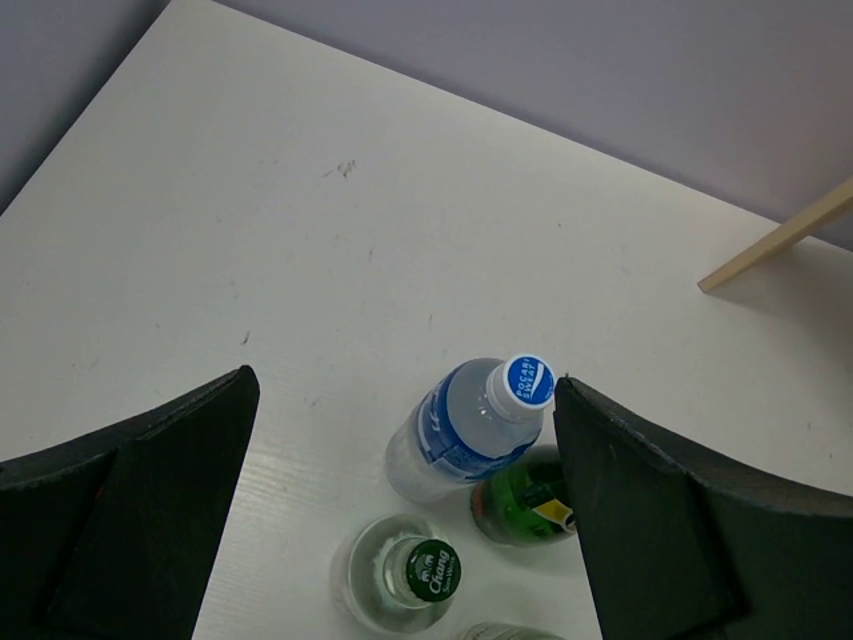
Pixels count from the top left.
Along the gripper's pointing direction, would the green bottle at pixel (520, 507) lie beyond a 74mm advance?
nope
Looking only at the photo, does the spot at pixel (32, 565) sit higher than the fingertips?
nope
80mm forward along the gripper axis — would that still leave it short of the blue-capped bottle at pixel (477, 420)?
nope
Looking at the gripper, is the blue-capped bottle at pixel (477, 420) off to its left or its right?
right
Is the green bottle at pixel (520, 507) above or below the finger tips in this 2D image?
below
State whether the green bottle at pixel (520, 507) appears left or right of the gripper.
right
